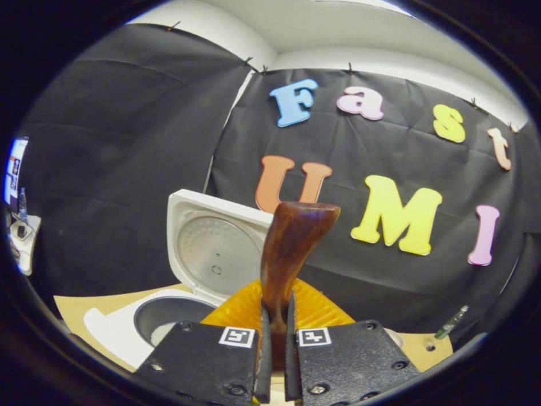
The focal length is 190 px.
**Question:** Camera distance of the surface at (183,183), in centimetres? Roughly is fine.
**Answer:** 78

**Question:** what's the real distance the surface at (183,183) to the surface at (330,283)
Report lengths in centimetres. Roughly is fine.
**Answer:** 80

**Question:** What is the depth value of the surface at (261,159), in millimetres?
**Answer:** 825

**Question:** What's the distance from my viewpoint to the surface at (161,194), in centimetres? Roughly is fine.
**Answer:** 71

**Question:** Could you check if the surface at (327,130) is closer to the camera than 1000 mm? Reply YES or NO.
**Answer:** YES

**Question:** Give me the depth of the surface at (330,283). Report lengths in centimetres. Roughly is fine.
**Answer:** 61

